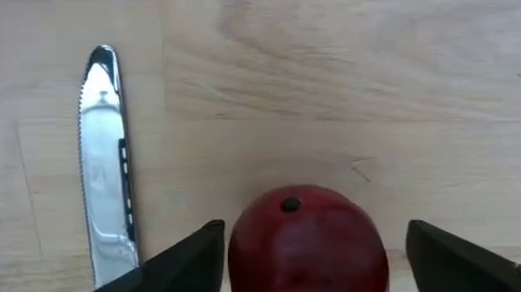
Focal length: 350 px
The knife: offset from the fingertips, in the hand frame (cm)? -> 6.7 cm left, 1.7 cm up and 1.3 cm forward
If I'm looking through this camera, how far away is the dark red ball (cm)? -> 8.7 cm
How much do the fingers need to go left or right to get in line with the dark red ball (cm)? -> 0.4 cm left
